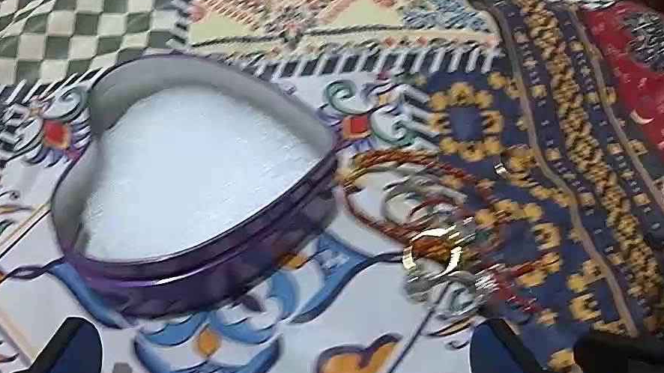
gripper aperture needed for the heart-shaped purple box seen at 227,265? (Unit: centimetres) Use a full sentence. The span of the heart-shaped purple box seen at 227,265 from edge to edge is 9.1 cm.
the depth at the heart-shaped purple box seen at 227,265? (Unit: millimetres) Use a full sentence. The heart-shaped purple box seen at 227,265 sits 145 mm from the camera.
